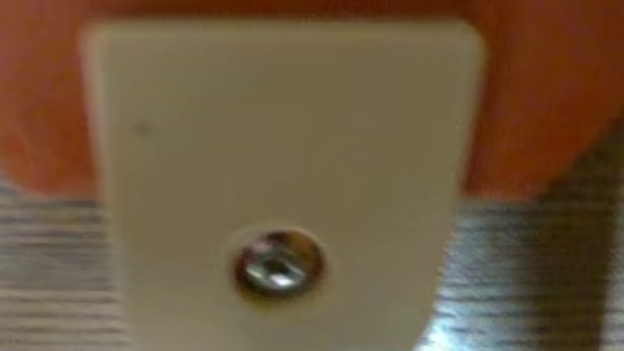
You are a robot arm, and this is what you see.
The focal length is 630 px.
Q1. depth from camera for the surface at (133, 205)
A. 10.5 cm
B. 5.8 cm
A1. B

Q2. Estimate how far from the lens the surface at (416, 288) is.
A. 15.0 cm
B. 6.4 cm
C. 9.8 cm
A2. B

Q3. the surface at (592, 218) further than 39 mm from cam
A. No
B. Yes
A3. B

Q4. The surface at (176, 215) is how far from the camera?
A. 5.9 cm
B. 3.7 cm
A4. A

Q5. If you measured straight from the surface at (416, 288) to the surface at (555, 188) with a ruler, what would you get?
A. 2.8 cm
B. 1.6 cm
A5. A

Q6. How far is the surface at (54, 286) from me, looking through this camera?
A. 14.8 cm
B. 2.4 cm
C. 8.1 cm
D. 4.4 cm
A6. C

